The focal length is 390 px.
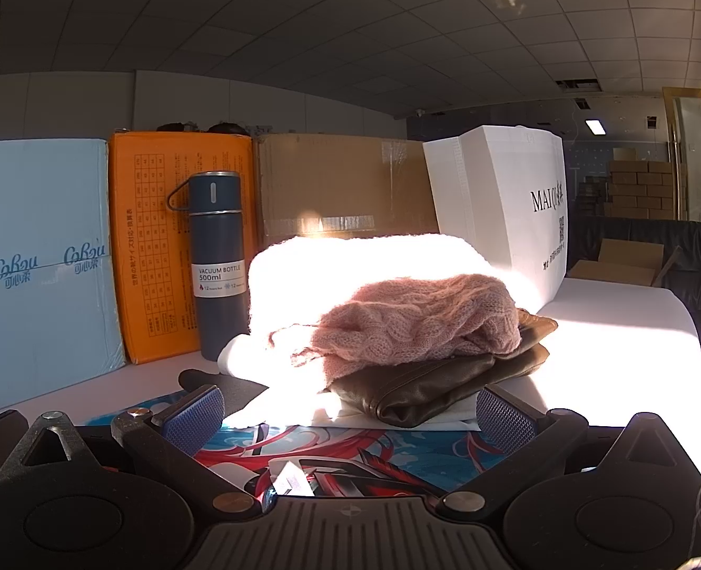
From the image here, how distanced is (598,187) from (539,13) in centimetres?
289.2

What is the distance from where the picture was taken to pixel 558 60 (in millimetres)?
3138

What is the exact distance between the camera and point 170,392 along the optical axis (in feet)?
1.150

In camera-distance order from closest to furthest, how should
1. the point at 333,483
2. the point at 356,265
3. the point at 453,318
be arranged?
1. the point at 333,483
2. the point at 453,318
3. the point at 356,265

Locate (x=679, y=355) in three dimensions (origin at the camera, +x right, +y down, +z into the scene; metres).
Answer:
(0.389, 0.080, 0.339)

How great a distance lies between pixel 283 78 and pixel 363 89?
107.0cm

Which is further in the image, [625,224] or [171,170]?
[625,224]

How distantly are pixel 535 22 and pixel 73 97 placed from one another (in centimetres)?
423.0

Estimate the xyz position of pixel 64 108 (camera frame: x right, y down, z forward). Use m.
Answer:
(-2.711, -1.700, 2.732)

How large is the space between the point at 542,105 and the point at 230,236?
5446mm

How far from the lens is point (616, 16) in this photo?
2.026m

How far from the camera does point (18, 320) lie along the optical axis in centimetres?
29.5

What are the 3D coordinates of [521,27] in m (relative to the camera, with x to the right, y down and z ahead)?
(1.473, -2.232, 2.636)

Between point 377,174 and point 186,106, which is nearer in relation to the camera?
point 377,174

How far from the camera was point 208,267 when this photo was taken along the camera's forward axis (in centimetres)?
42.6

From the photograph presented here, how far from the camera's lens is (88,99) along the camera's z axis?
2.887 metres

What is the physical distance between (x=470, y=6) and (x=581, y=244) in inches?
85.98

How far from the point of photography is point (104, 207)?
380mm

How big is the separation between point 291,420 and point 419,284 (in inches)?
5.95

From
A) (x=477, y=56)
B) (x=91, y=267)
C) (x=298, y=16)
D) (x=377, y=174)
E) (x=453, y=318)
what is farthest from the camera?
(x=477, y=56)

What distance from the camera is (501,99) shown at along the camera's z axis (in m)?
4.652

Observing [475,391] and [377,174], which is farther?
[377,174]

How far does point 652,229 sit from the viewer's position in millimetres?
1280
